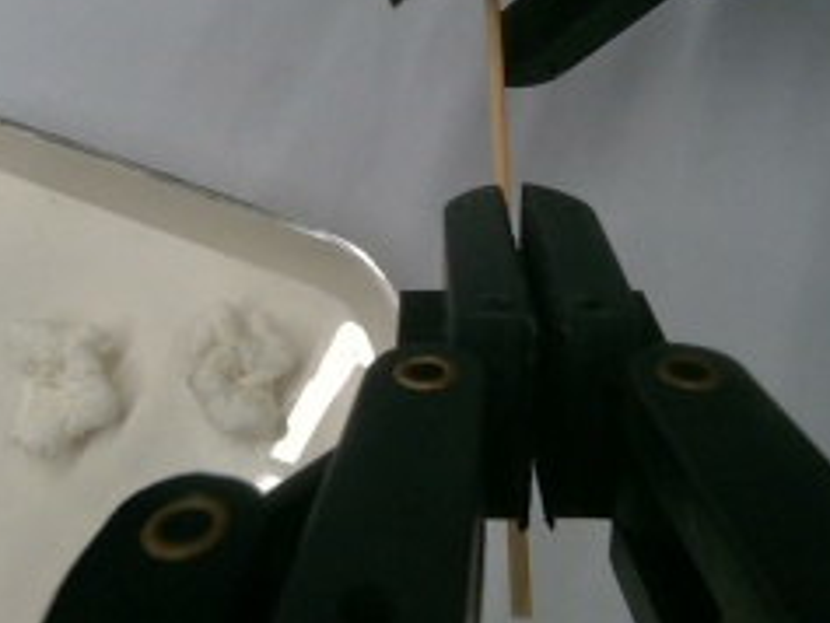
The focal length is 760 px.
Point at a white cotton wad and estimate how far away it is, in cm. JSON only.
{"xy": [236, 355], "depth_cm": 15.4}
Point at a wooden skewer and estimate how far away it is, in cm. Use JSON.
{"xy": [499, 47], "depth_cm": 15.4}
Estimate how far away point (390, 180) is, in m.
0.18
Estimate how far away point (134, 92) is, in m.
0.20
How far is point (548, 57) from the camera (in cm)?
14.7
